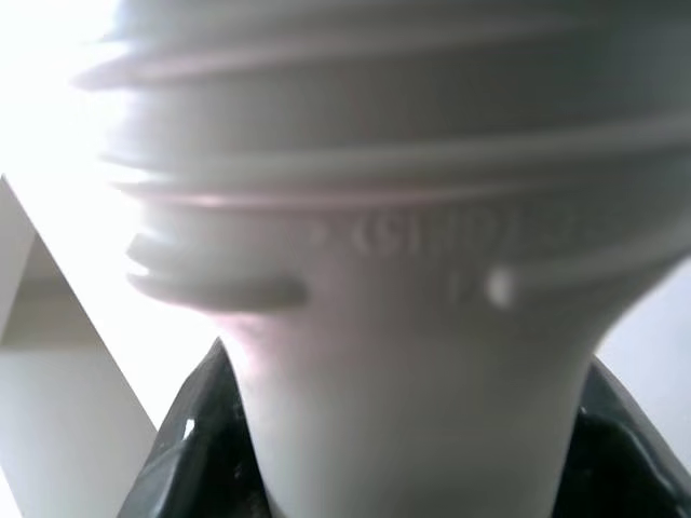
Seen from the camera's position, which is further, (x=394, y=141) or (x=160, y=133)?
(x=160, y=133)

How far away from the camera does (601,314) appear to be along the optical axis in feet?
0.203

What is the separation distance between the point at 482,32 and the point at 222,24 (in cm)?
3.7

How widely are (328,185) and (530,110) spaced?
29 mm

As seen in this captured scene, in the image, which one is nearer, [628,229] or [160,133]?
[628,229]

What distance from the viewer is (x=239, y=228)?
2.68 inches

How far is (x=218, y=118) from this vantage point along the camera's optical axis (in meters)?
0.070

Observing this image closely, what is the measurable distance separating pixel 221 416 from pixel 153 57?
0.069 meters

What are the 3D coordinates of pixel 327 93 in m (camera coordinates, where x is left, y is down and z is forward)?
(0.002, -0.022, 0.060)

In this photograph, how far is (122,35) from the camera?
0.094 m

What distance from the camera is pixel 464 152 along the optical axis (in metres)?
0.058

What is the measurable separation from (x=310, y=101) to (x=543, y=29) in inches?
1.25

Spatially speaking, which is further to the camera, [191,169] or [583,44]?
[191,169]

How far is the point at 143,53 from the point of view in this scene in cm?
9.0

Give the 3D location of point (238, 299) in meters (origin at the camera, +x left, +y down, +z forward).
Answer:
(0.015, 0.007, 0.063)

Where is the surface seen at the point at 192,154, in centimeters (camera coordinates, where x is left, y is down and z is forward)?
(2.7, -1.8, 7.8)

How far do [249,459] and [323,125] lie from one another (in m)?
0.048

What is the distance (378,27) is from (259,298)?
1.53 inches

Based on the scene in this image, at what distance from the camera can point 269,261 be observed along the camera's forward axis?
0.060 m

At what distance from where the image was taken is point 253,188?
0.218 feet

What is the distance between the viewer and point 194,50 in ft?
0.226
